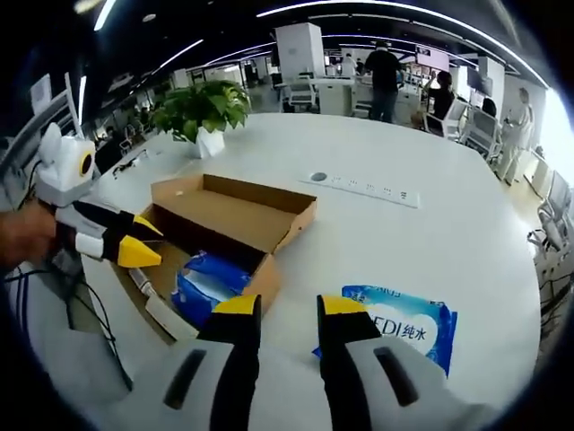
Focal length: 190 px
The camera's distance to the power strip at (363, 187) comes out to 413 millimeters.
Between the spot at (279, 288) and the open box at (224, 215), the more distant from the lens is the open box at (224, 215).
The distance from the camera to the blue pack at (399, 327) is 160 millimeters.
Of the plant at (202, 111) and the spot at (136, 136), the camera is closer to the plant at (202, 111).
